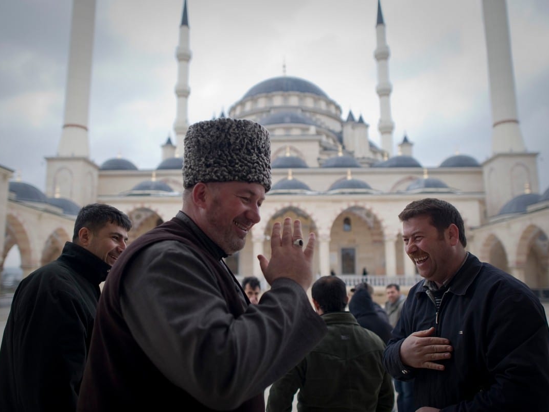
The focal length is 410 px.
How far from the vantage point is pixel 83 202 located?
2066 cm

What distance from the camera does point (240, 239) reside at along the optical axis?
1.22m

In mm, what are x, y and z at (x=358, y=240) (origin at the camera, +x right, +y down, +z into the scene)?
(4011, 1662, 19571)

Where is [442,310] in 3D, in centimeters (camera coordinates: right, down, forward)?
(71, 44, 172)

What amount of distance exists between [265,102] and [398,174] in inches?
533

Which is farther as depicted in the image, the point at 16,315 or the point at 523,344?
the point at 16,315

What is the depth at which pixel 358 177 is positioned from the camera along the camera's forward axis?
73.6ft

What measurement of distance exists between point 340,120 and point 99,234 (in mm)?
32152

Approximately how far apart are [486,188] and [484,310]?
22400 millimetres

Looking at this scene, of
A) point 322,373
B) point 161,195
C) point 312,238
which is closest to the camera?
point 312,238

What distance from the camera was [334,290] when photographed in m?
2.45

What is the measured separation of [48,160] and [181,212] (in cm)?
2218

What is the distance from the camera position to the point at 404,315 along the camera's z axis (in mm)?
2041

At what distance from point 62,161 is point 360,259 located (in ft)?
51.0

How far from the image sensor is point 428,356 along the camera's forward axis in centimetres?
160

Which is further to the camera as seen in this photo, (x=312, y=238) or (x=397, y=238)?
(x=397, y=238)

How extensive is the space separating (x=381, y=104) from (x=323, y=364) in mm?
26374

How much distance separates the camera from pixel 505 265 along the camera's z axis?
19168 millimetres

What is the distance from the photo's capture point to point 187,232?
115cm

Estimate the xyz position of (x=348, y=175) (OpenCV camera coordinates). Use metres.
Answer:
(3.55, -1.45, 19.72)

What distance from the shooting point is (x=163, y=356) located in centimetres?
89

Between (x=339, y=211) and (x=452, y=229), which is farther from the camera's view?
(x=339, y=211)

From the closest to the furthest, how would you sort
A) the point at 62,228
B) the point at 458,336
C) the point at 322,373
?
the point at 458,336 → the point at 322,373 → the point at 62,228
